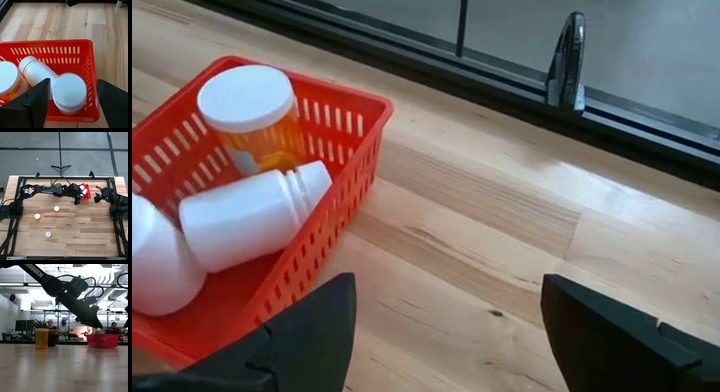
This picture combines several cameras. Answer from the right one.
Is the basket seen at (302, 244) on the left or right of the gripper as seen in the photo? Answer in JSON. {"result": "left"}
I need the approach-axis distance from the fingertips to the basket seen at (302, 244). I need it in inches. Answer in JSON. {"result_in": 2.2}
